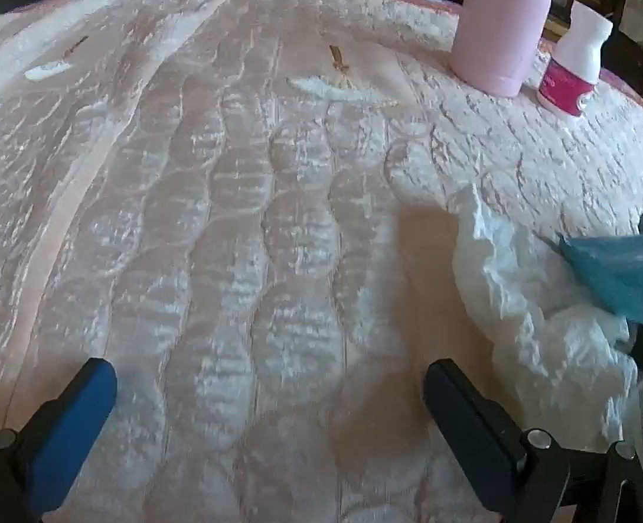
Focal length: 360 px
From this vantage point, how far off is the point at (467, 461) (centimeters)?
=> 7.8 centimeters
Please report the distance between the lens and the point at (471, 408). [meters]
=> 0.082 meters
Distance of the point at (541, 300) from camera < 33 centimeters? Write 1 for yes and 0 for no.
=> 1
